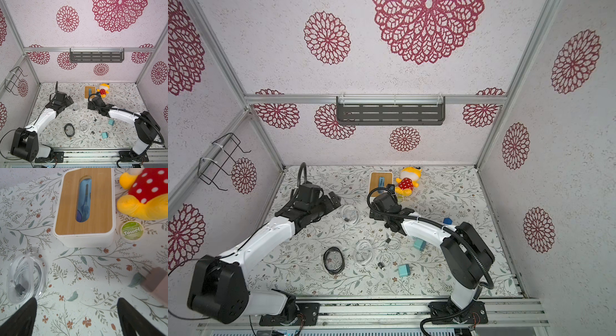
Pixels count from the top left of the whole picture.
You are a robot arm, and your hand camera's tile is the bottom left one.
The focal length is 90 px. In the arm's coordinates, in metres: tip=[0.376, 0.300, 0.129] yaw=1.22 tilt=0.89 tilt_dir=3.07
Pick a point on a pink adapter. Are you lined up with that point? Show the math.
Pink adapter: pixel (164, 287)
Where the gripper would land if lowered vertically: (94, 297)
Gap right in the image ≈ 0.114 m
Gap up in the image ≈ 0.018 m
Image right, in the arm's axes = (cos(yaw), sin(yaw)) = (cos(1.22), sin(1.22)) = (0.344, 0.939)
Image up, in the arm's axes = (-sin(yaw), cos(yaw)) = (-0.939, 0.344)
Move = gap right × image right + gap up × image up = 0.114 × (0.344, 0.939) + 0.018 × (-0.939, 0.344) = (0.022, 0.113) m
New position = tip + move = (0.376, 0.300) + (0.022, 0.113) = (0.398, 0.413) m
Length of the move = √(0.022² + 0.113²) = 0.115 m
Lined up (within 0.02 m)? 0.115 ≥ 0.02, so no
